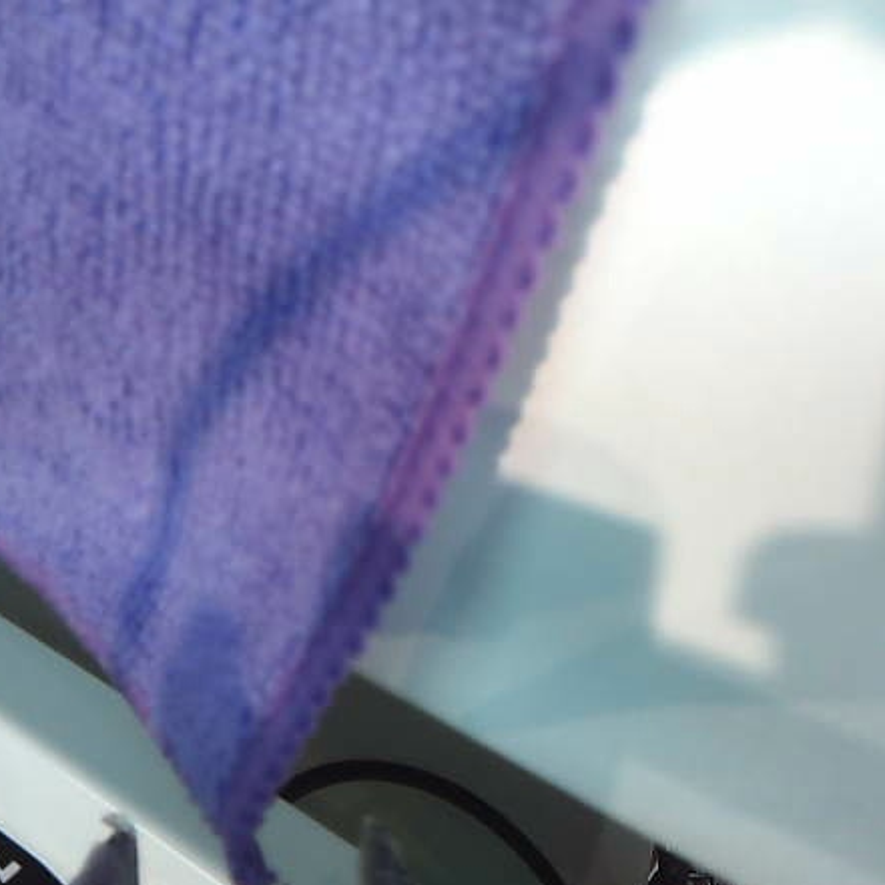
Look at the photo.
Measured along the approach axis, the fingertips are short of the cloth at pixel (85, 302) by 1.1 in.
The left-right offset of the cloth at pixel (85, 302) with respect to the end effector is 0.7 in left.
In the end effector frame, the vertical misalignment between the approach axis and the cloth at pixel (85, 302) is 1.9 in up.
